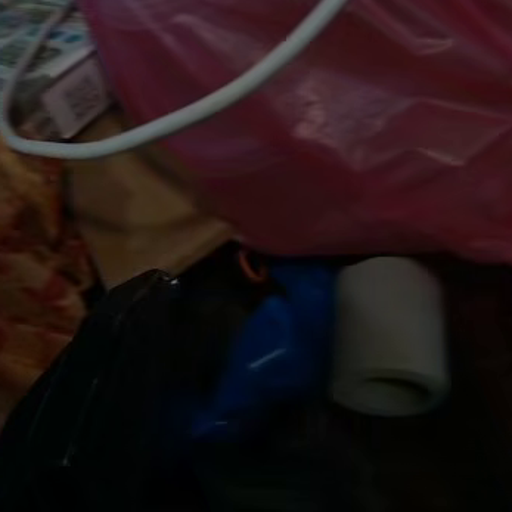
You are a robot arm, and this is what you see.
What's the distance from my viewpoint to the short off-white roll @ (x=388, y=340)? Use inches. 6.2 inches
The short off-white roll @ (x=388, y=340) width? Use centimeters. 2.9 centimeters
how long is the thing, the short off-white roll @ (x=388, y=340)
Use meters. 0.044 meters
